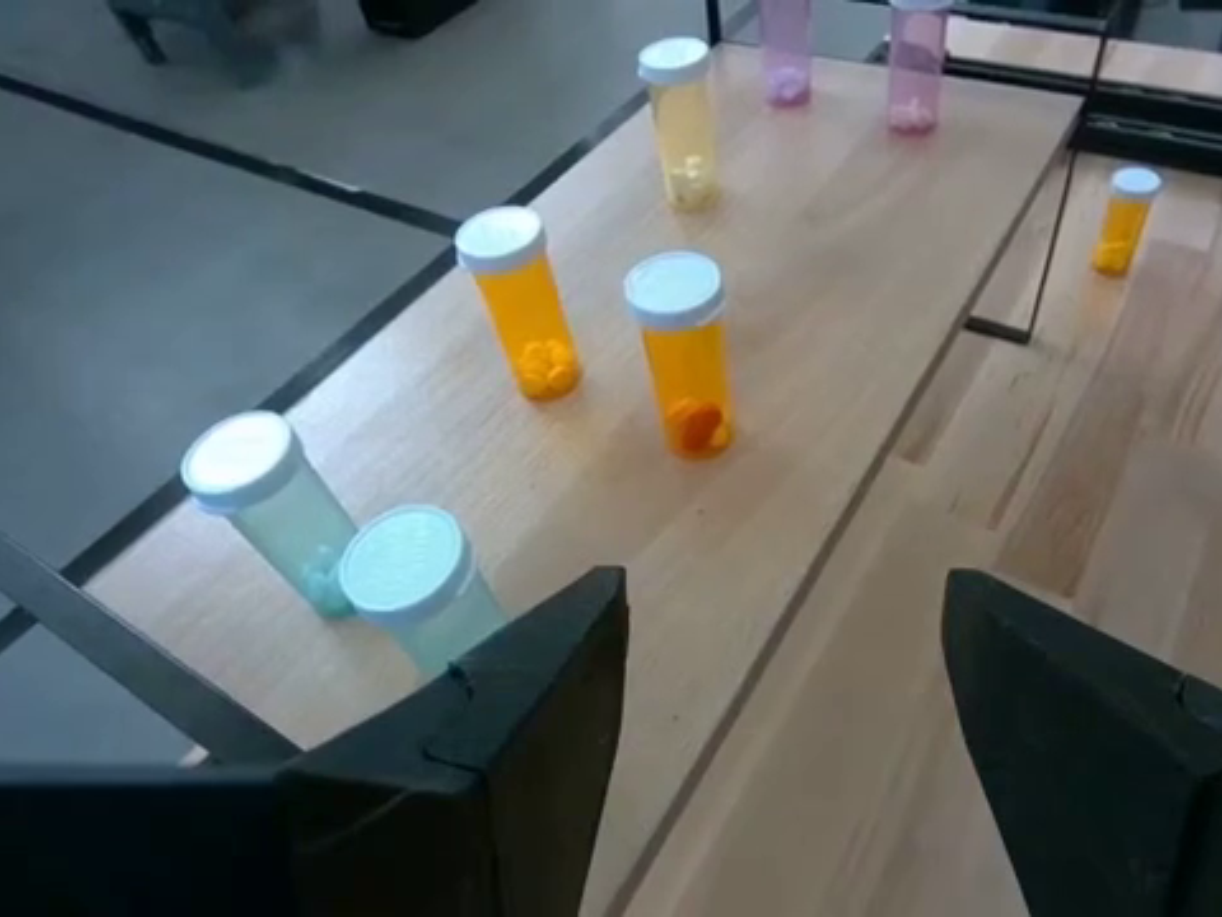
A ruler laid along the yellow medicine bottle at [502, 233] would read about 6.3 cm.
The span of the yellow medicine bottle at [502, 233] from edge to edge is 2.2 cm.
